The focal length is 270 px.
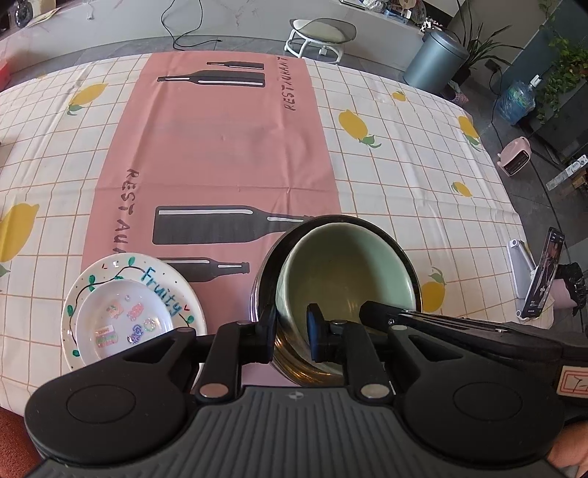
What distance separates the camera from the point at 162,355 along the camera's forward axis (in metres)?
0.08

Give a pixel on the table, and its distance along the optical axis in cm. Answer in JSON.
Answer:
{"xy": [404, 165], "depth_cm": 37.4}

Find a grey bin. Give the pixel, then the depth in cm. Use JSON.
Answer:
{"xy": [435, 61], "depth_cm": 104.8}

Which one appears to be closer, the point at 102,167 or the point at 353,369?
the point at 353,369

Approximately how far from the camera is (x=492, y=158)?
4.077 feet

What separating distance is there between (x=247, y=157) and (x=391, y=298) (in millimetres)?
228

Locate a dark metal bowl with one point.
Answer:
(367, 222)

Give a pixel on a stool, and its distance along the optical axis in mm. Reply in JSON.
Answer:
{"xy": [319, 35], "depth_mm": 905}

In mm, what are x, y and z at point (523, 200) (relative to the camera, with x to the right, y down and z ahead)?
(1345, -264, 1183)

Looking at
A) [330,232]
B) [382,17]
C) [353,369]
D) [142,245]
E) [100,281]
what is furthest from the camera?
[382,17]

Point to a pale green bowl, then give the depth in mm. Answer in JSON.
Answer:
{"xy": [349, 265], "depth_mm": 183}

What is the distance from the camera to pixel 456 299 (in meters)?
0.31

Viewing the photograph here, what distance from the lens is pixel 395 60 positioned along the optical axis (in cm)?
124.5

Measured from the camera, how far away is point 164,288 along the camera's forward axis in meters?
0.22

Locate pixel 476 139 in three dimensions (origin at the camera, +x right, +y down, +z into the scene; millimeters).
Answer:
(411, -240, 488)

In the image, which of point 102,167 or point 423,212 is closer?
point 102,167

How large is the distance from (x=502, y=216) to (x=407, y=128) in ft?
0.81

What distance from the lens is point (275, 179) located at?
12.04 inches

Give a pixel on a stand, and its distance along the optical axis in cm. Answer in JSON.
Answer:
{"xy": [520, 262], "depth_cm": 35.9}

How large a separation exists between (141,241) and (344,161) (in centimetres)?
26.1

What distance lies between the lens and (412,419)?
0.05m

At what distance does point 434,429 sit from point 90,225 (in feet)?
1.04

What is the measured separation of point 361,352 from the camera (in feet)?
0.26
